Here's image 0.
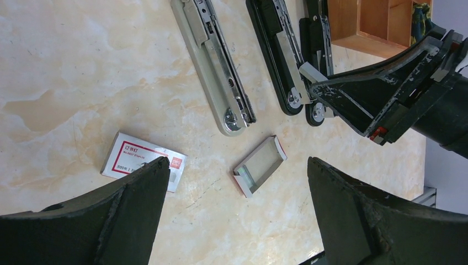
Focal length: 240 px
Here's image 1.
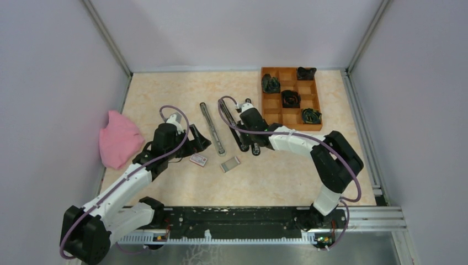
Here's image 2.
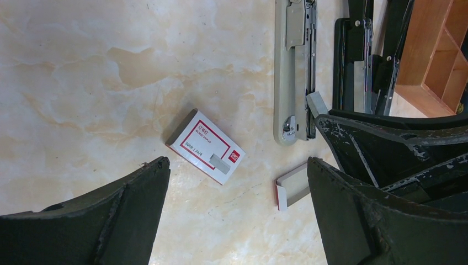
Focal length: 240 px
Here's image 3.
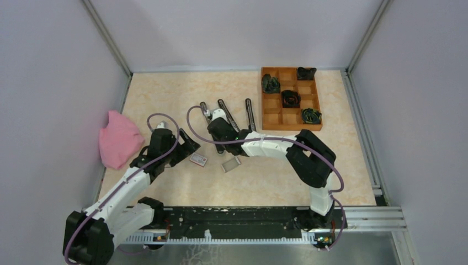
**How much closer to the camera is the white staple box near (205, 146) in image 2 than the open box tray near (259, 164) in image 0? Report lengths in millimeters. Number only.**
96

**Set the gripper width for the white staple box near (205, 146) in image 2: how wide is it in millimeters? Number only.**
38

